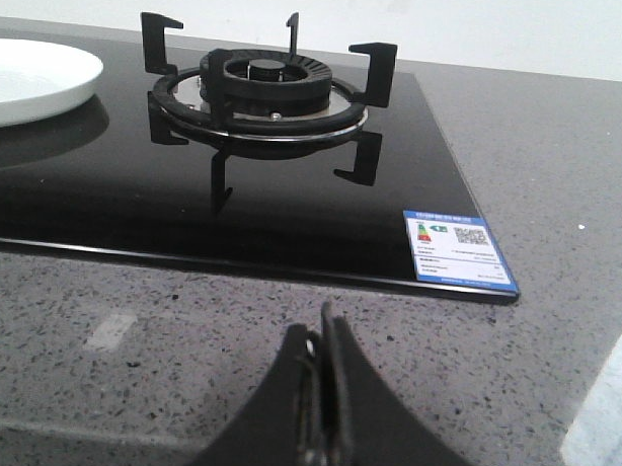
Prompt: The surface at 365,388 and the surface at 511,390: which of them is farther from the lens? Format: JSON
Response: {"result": "surface at 511,390"}

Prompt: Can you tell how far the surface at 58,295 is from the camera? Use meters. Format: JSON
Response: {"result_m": 0.210}

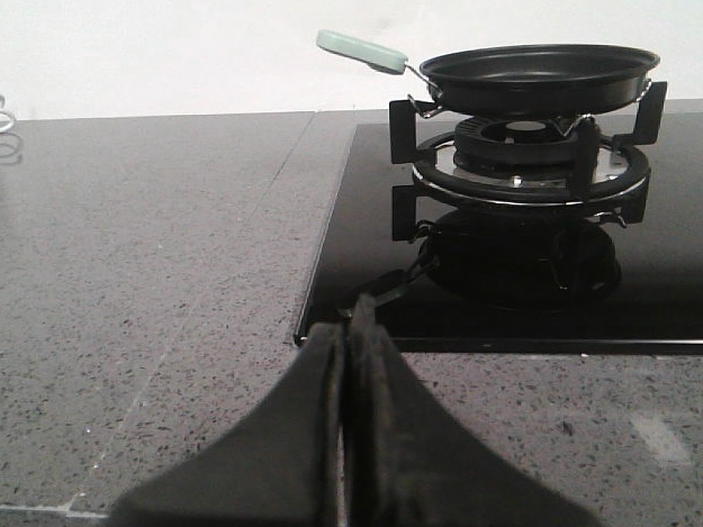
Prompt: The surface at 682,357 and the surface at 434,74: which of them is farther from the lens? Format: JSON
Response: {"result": "surface at 434,74"}

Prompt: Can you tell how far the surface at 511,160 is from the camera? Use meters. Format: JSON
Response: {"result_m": 0.391}

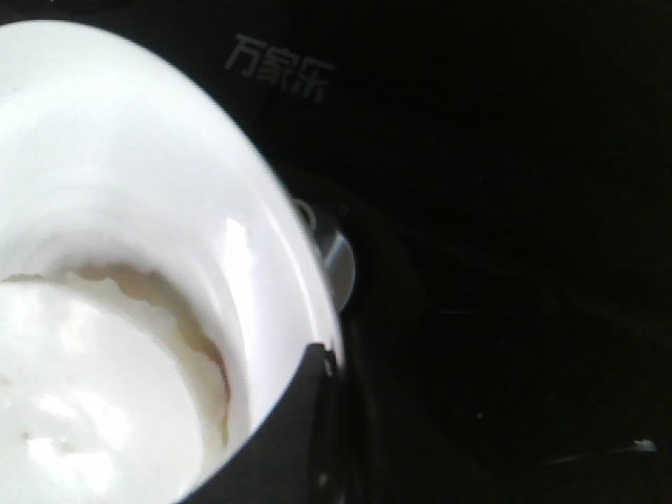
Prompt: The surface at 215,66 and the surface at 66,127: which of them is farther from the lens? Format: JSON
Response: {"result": "surface at 215,66"}

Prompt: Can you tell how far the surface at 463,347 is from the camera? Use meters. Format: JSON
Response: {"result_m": 0.170}

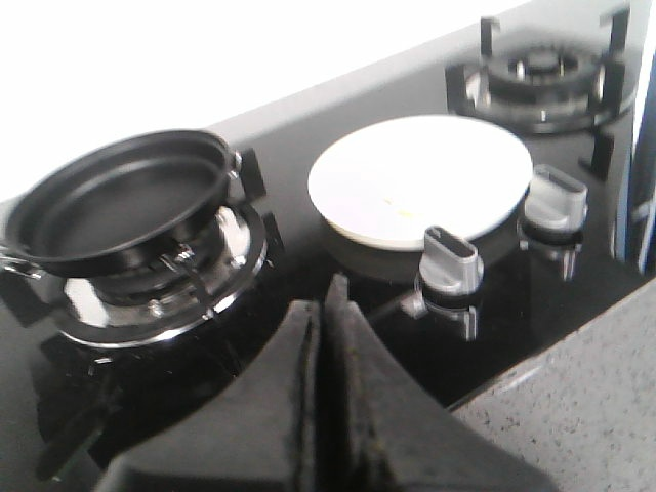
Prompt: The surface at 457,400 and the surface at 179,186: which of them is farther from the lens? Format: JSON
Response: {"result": "surface at 179,186"}

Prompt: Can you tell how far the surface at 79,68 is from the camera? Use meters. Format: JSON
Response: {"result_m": 0.564}

